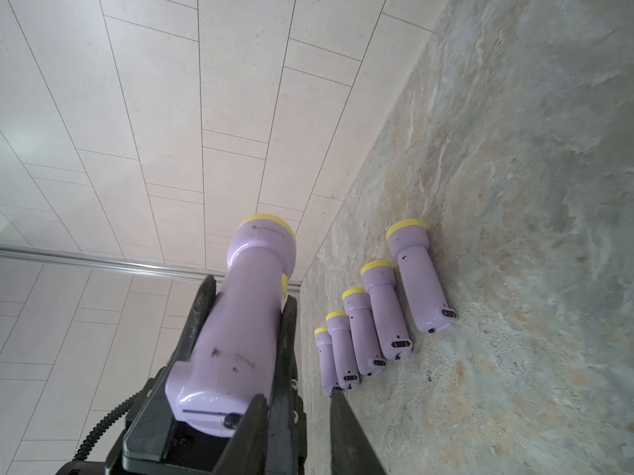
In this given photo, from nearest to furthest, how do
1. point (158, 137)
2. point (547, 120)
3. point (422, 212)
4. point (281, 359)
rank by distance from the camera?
point (281, 359) → point (547, 120) → point (422, 212) → point (158, 137)

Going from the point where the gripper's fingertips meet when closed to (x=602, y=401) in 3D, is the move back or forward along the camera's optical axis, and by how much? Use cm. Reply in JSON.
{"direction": "forward", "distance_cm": 8.5}

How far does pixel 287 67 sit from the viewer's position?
0.437 metres

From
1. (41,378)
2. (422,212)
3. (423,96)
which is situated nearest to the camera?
(422,212)

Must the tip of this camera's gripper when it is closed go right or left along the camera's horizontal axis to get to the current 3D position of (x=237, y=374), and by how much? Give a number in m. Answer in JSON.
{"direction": "left", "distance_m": 0.027}

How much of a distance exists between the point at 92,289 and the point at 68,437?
35.3cm

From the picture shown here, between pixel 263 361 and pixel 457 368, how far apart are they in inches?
9.54

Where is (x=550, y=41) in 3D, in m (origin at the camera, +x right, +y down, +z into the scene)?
(0.191, -0.150, 0.248)

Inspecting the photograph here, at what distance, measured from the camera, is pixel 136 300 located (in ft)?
2.478

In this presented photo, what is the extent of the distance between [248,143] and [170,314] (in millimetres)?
555

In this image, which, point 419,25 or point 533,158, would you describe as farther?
point 419,25

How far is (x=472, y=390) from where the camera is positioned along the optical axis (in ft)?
0.848

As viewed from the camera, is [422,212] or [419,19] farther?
[419,19]

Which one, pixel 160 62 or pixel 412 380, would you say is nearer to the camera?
pixel 412 380

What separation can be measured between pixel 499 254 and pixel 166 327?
0.820 meters

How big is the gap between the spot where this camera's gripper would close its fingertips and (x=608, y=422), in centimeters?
20.7

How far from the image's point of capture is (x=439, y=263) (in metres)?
0.327

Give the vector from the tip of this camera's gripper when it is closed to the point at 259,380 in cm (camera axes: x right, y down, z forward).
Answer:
(-1.8, 0.3, 2.1)

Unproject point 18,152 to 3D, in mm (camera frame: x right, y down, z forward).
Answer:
(-601, -159, 492)

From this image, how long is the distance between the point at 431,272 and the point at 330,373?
30.5cm

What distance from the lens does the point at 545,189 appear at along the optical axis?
0.230 metres

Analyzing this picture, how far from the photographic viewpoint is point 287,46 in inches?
16.46

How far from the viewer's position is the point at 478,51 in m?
0.321

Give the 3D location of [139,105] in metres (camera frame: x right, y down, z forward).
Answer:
(-0.313, -0.215, 0.453)

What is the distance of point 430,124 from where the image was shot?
15.01 inches

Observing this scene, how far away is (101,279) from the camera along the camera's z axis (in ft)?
2.459

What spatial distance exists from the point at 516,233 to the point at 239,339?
9.69 inches
